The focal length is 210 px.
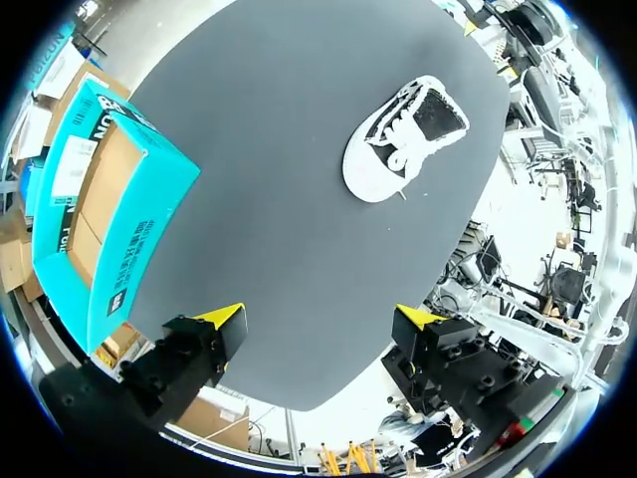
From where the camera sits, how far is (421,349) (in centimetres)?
7.2

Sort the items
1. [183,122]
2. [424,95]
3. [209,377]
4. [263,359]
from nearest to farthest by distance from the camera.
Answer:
[209,377] < [424,95] < [183,122] < [263,359]

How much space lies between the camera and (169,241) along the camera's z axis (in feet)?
0.874

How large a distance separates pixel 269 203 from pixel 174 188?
0.135 meters

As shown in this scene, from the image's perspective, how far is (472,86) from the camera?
12.53 inches

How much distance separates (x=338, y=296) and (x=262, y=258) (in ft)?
0.445

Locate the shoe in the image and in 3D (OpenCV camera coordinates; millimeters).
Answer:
(405, 139), at (106, -118, 229)

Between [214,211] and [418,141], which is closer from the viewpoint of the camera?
[418,141]

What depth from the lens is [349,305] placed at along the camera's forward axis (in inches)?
13.23

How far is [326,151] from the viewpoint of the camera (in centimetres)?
29.0

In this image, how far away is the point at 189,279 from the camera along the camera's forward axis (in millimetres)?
281

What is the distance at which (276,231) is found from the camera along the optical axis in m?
0.295

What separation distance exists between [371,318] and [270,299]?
18.2 centimetres

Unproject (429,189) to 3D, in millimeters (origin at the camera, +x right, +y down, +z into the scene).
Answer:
(192, -78, 330)

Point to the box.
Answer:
[106,209]

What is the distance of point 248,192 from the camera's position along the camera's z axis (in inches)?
11.02

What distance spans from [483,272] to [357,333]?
1070 millimetres

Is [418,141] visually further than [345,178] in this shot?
No

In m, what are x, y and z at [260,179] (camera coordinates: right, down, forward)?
(-0.084, -0.076, 0.280)
